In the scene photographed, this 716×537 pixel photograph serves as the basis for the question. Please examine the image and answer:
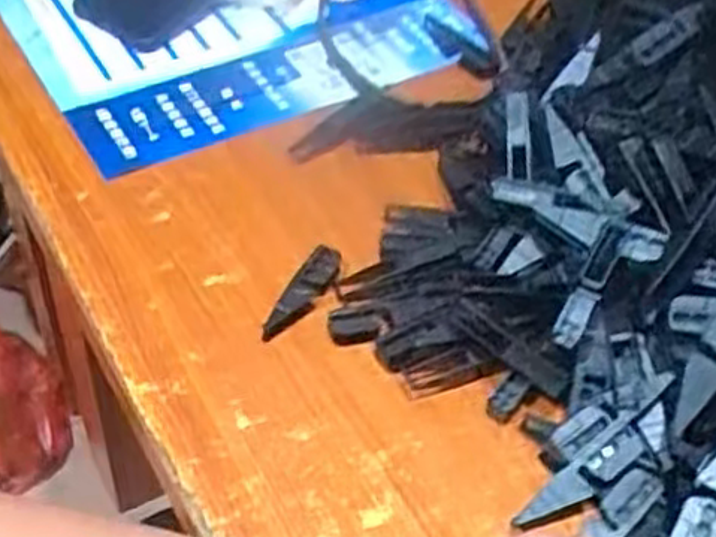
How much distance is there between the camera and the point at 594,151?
52.8cm

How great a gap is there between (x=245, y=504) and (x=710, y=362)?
8.32 inches

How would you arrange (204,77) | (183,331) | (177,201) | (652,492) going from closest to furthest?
1. (652,492)
2. (183,331)
3. (177,201)
4. (204,77)

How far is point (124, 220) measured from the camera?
54.2 centimetres

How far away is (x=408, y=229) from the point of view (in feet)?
1.813

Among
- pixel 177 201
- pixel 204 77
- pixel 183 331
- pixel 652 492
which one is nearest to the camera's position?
pixel 652 492

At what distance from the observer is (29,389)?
1.081 m

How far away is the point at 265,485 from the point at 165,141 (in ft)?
0.795

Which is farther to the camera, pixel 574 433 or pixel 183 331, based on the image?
pixel 183 331

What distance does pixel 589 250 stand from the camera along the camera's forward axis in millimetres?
483

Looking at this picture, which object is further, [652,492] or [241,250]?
[241,250]

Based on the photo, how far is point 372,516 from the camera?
44.0 centimetres

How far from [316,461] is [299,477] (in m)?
0.012

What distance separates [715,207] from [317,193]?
21.6cm

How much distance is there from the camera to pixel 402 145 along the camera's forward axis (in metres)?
0.603

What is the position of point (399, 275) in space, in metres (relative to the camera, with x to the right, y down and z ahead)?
(0.021, 0.004, 0.522)

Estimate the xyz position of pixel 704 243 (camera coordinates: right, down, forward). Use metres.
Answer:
(0.153, -0.011, 0.458)

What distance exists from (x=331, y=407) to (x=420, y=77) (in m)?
0.277

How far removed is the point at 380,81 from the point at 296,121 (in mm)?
80

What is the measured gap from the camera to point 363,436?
0.467 meters

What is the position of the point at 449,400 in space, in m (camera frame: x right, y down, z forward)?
(0.044, 0.064, 0.484)

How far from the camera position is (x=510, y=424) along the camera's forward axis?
18.75 inches

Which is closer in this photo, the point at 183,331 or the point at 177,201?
the point at 183,331
